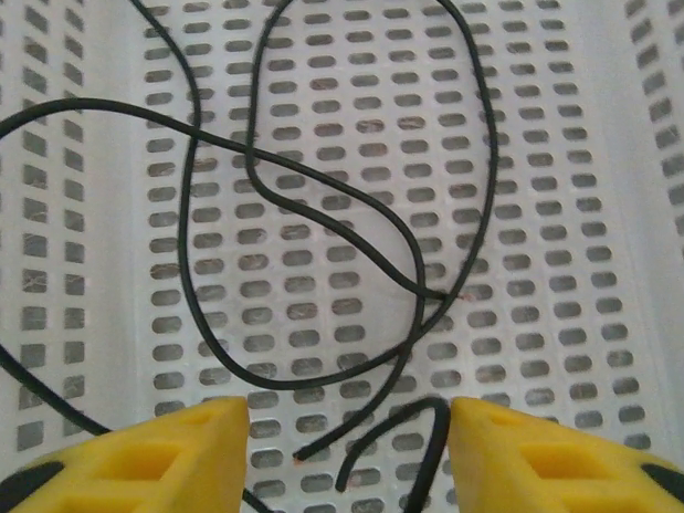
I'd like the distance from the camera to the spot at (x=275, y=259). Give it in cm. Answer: 15.3 cm
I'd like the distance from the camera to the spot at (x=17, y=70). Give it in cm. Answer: 12.6 cm
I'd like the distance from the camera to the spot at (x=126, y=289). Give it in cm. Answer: 14.8 cm
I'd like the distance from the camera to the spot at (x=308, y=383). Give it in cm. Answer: 14.3 cm
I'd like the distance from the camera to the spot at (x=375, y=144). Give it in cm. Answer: 16.0 cm
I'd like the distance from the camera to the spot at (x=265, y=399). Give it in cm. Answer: 14.5 cm
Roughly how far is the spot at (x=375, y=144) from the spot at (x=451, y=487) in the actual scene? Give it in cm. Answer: 12.1 cm
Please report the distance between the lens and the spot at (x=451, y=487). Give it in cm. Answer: 14.1 cm
